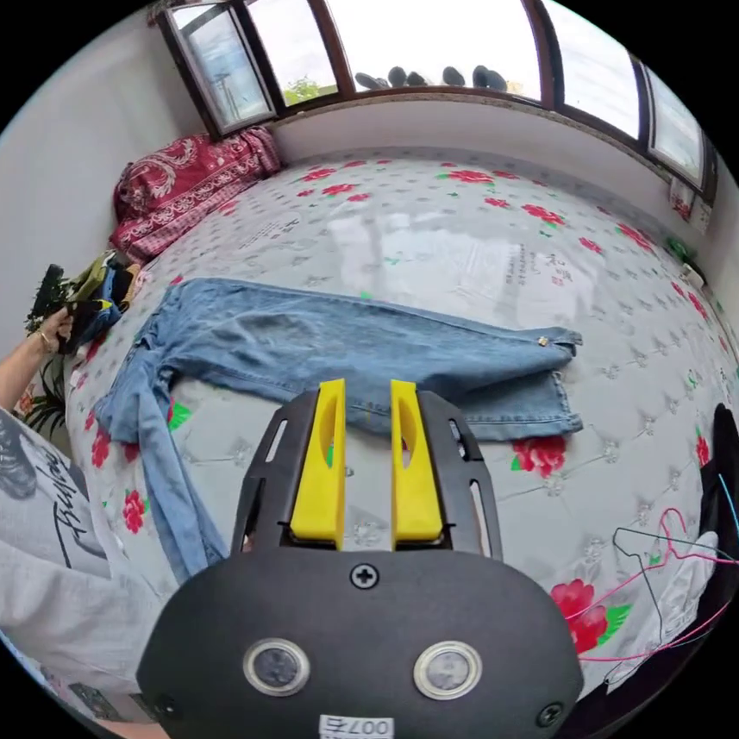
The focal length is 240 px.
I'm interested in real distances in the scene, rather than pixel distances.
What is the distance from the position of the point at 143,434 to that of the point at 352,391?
353 millimetres

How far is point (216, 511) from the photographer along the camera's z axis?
0.240 m

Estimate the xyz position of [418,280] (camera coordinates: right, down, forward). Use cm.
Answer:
(8.9, -16.0, 41.9)

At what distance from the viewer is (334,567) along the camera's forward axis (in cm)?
4.2

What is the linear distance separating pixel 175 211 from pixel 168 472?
140.8 centimetres

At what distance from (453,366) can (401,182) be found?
83.7cm

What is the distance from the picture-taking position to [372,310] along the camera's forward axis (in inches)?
15.06

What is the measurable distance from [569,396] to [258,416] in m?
0.433

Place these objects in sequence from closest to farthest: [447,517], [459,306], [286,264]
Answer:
1. [447,517]
2. [459,306]
3. [286,264]

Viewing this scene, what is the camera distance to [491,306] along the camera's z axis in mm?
367

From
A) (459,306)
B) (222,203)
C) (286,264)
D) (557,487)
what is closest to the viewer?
(557,487)

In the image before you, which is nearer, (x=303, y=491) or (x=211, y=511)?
(x=303, y=491)

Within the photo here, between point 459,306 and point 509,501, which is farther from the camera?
point 459,306

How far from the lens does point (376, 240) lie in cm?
52.0

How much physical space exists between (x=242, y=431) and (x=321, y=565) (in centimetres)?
31.0

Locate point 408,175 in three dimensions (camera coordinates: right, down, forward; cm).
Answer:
(16.2, -77.6, 79.6)

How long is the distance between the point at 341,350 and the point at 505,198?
0.774m

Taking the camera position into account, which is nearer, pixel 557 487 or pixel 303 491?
pixel 303 491

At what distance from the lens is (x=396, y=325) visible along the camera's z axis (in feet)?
1.175

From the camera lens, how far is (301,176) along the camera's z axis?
3.383 ft

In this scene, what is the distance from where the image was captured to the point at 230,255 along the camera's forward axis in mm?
625

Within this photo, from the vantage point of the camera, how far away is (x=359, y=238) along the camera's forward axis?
21.04 inches

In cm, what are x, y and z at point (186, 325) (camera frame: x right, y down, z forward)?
(-39.1, -10.3, 43.0)
